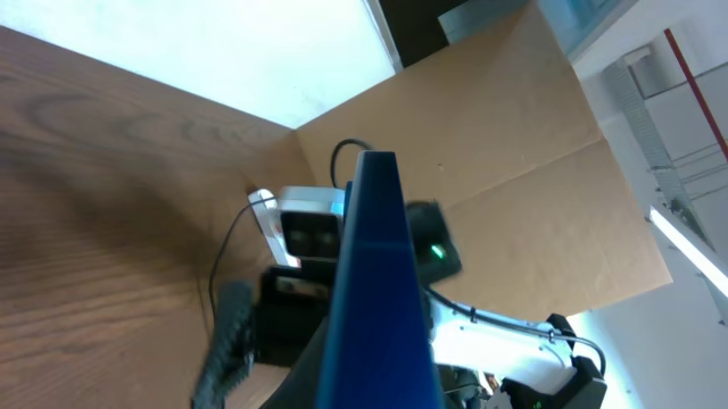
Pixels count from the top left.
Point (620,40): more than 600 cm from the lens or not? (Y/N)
N
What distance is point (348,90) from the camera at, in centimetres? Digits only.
102.6
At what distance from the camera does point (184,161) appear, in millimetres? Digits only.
587
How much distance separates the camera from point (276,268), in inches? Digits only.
10.0
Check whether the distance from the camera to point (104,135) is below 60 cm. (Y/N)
Y
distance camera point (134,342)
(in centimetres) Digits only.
38.1
